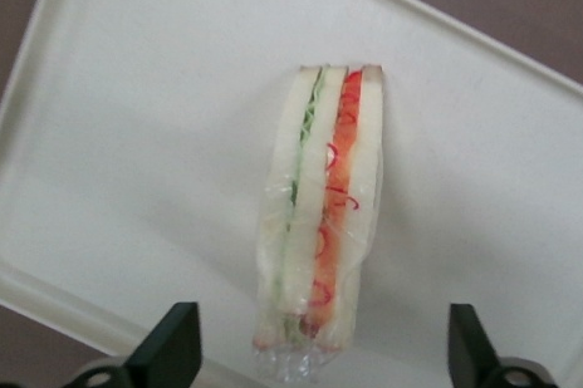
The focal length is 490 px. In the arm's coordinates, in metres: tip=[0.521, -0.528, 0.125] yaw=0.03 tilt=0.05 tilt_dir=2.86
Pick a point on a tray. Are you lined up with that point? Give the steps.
Tray: at (524, 202)
Going straight down, the gripper lands at: (335, 282)
Gap right in the picture ~ 0.099 m
Gap up in the picture ~ 0.009 m
Picture right, in the arm's axes = (cos(yaw), sin(yaw)) = (cos(0.03), sin(0.03)) = (1.000, 0.030)
Picture up, in the arm's axes = (-sin(yaw), cos(yaw)) = (-0.030, 1.000)
Move = gap right * picture right + gap up * picture up = 0.099 * (1.000, 0.030) + 0.009 * (-0.030, 1.000) = (0.099, 0.012) m
New position = tip + move = (0.521, -0.528) + (0.099, 0.012) = (0.620, -0.516) m
Length of the move = sqrt(0.099**2 + 0.012**2) = 0.100 m
Lined up (within 0.02 m)? 0.100 >= 0.02, so no
